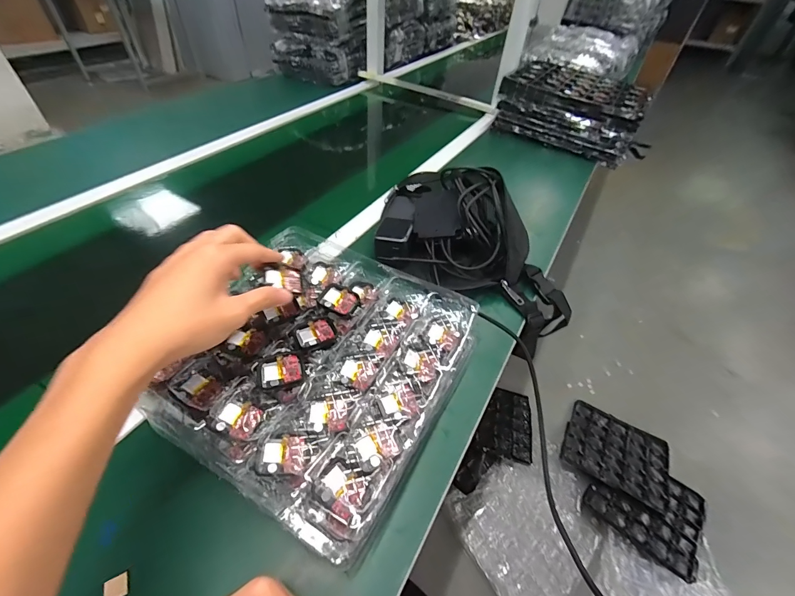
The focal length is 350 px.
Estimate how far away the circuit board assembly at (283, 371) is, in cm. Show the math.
Opposite edges: (258, 377), (302, 366)
Actual size ≈ 4.3 cm
Size in the image = √((302 - 258)² + (377 - 366)²) = 45 px
Distance from the camera = focal length × actual size / size in the image = 350 × 4.3 / 45 = 33.4 cm
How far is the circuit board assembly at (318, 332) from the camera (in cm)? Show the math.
Opposite edges: (294, 334), (336, 334)
Actual size ≈ 4.5 cm
Size in the image = 336 - 294 = 42 px
Distance from the camera = focal length × actual size / size in the image = 350 × 4.5 / 42 = 37.5 cm
